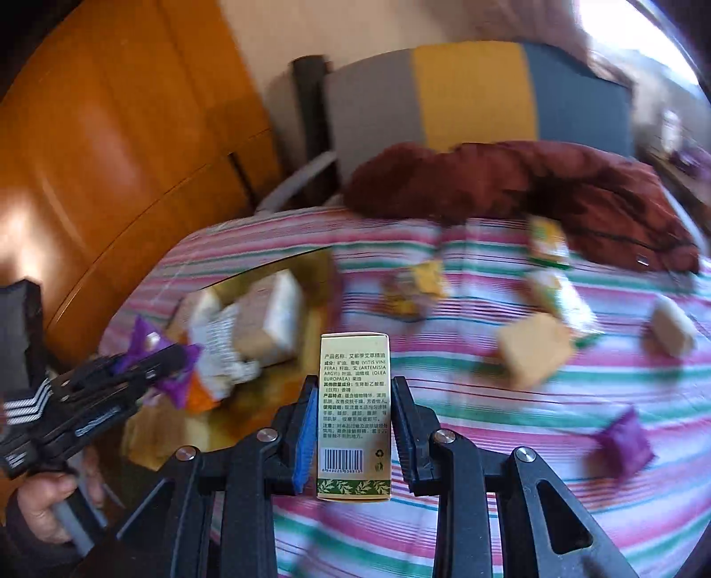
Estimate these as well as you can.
**Question:** Please report the distance between the lens and the spot at pixel (256, 317). Report lengths in mm.
**Answer:** 266

**Question:** how far the spot at pixel (451, 106) from the spot at pixel (555, 177)
Report lengths in mm.
**Answer:** 586

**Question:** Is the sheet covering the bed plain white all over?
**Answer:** No, it's striped.

**Question:** From where this photo was taken, how far away is the green-printed box seen at (354, 416)? Report lengths in mm.
**Answer:** 103

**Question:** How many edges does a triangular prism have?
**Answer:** Nine edges

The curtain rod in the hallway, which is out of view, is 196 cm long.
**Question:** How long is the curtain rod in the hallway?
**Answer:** 196 cm

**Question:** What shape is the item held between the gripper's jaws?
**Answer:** It is a tall rectangular box.

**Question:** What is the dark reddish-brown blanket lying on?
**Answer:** It is lying on the bed, in front of the headboard.

